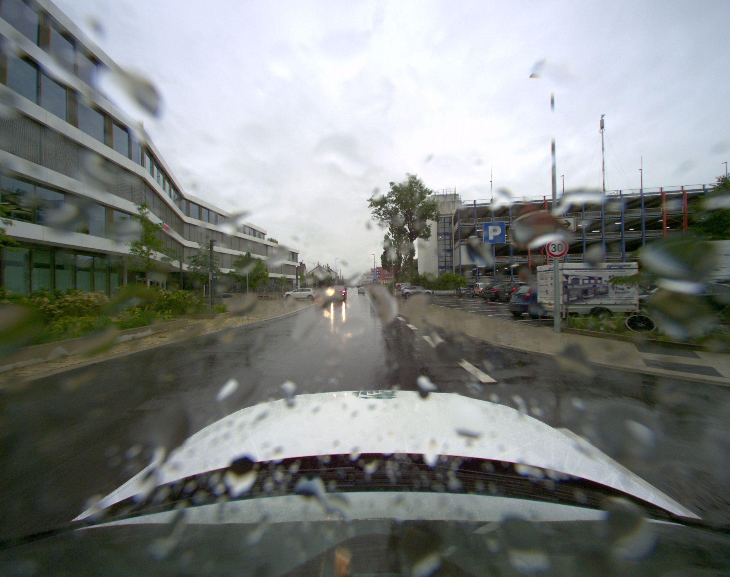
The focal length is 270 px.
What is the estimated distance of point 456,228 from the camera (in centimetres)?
4713

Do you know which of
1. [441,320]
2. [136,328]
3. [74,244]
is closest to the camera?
[136,328]

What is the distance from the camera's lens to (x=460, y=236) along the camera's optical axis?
43657 mm

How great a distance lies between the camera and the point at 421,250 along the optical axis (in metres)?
59.6

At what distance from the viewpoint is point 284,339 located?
8230 millimetres

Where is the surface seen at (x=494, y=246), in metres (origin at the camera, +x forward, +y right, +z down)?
(42.79, 19.53, -6.28)

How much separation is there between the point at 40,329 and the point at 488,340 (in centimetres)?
1088

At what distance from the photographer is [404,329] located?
10131 mm

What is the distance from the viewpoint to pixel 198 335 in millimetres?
8769

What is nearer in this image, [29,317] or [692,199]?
[29,317]

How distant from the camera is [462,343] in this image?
740 cm

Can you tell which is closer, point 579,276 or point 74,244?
point 579,276

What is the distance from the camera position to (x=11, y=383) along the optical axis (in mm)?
4773

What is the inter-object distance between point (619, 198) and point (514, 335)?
4.68m

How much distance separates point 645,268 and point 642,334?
94.4 inches

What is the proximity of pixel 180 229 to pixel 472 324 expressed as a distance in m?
52.1

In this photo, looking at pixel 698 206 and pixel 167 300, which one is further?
pixel 698 206

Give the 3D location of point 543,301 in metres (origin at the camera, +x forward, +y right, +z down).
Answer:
(10.32, 6.53, 0.55)

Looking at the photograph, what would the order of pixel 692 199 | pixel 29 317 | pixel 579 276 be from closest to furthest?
pixel 29 317
pixel 579 276
pixel 692 199

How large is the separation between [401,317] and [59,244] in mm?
27683

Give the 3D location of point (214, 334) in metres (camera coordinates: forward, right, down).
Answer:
(9.27, -5.28, 1.58)

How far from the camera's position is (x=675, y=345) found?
249 inches

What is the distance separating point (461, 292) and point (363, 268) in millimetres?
22326
